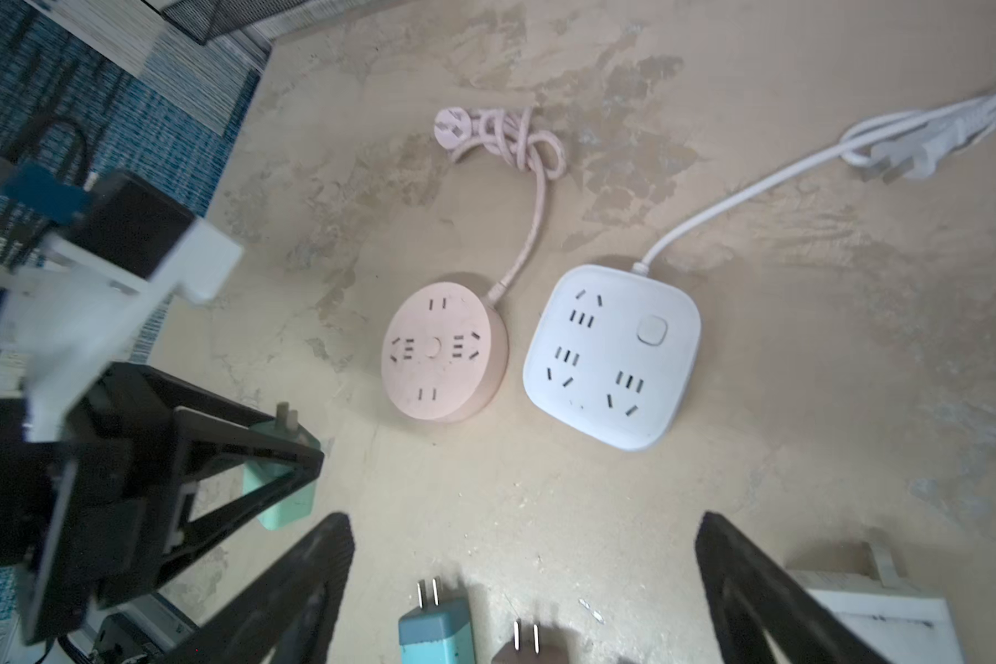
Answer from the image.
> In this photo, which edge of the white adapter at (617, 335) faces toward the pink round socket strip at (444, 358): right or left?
left
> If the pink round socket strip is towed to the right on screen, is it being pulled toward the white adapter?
yes
